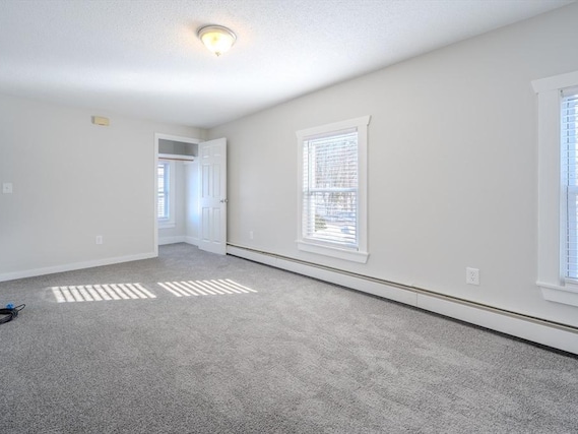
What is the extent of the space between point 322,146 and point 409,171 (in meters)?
1.29

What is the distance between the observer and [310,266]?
4.18 meters

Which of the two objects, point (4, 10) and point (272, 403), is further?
point (4, 10)

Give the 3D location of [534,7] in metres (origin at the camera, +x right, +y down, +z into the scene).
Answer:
(1.74, -1.49, 2.27)

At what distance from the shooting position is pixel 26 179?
4.19 m

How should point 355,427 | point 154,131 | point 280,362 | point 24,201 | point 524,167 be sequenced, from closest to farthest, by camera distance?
point 355,427, point 280,362, point 524,167, point 24,201, point 154,131

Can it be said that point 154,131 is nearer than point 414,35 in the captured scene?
No

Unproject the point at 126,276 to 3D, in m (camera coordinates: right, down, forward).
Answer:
(-2.17, 0.80, 4.20)

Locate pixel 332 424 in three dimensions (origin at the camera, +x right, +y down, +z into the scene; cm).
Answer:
(20, 97, 148)

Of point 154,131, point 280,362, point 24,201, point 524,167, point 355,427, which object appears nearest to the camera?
point 355,427

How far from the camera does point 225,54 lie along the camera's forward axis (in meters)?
3.02

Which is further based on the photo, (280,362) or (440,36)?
(440,36)

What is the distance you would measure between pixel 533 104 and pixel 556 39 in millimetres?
451

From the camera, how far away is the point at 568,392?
5.78 feet

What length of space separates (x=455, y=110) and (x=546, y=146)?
0.77 meters

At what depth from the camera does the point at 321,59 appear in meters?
3.12

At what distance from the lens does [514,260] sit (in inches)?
98.2

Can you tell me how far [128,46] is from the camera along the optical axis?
2818 mm

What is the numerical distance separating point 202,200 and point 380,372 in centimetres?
495

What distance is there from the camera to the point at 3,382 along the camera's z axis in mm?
1778

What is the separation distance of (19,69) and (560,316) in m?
5.33

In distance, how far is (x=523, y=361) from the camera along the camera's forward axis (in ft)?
6.85

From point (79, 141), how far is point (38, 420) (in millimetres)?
4238
